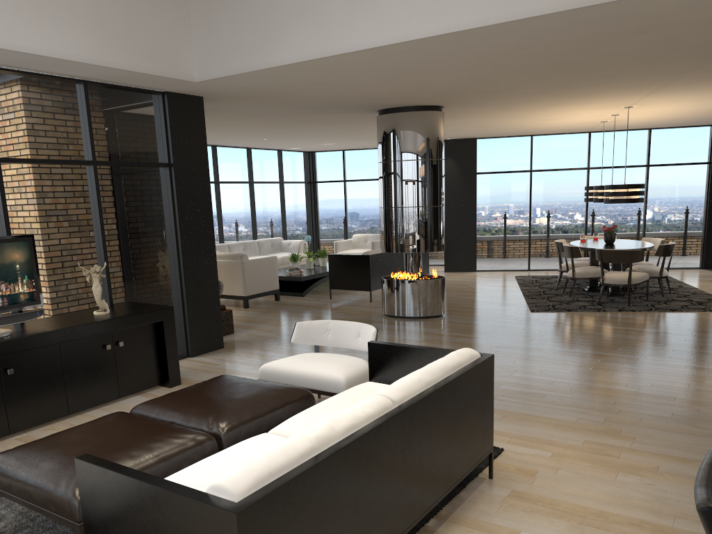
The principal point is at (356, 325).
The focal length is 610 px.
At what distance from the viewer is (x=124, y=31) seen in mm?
5043

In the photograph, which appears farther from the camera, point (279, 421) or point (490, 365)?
point (279, 421)

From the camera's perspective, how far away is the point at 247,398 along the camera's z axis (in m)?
3.67

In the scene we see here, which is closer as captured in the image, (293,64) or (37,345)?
(37,345)

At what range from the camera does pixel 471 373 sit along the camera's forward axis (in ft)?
10.4

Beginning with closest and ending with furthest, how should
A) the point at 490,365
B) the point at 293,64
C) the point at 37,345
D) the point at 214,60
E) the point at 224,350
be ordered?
the point at 490,365 → the point at 37,345 → the point at 293,64 → the point at 214,60 → the point at 224,350

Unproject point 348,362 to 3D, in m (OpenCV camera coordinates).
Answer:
(-0.05, 0.27, 4.51)

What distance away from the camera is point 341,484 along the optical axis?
2233 millimetres

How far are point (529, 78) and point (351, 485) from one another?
5.22 m

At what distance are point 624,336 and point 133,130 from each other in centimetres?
562

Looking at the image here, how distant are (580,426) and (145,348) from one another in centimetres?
364

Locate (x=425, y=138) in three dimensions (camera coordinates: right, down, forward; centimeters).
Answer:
(89, -238, 780)

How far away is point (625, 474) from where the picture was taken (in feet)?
11.7

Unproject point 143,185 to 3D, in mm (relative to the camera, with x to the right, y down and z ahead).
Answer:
(-2104, -1385, 6081)

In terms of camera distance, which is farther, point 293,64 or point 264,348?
point 264,348

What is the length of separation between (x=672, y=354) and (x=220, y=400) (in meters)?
4.60

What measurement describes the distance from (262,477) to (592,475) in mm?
2369

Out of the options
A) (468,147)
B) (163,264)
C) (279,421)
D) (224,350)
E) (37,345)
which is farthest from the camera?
(468,147)

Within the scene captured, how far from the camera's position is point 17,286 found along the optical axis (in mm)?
4646

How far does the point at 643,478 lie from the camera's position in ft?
11.5

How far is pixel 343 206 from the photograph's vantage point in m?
14.6

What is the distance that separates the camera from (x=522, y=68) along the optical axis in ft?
18.5

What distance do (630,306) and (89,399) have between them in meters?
6.96
